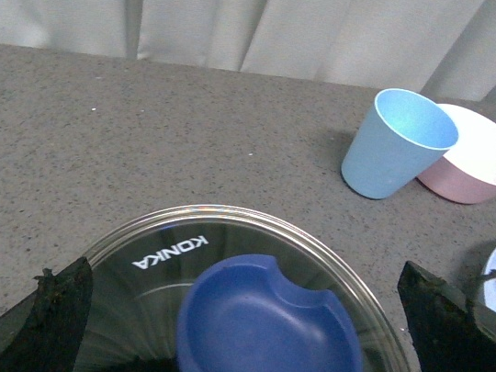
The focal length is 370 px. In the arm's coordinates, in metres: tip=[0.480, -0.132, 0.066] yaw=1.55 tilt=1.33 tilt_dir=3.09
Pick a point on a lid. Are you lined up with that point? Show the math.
Lid: at (150, 260)
Going straight down, the gripper lands at: (226, 318)
Gap right in the image ≈ -0.028 m
Gap up in the image ≈ 0.050 m
Image right, in the arm's axes = (cos(yaw), sin(yaw)) = (cos(1.55), sin(1.55)) = (0.021, 1.000)
Image up, in the arm's axes = (-sin(yaw), cos(yaw)) = (-1.000, 0.021)
Move = gap right × image right + gap up × image up = -0.028 × (0.021, 1.000) + 0.050 × (-1.000, 0.021) = (-0.051, -0.027) m
Target = tip + move = (0.480, -0.132) + (-0.051, -0.027) = (0.429, -0.159) m
Length of the move = √((-0.051)² + (-0.027)²) = 0.058 m
Lined up (within 0.02 m)? 0.058 ≥ 0.02, so no
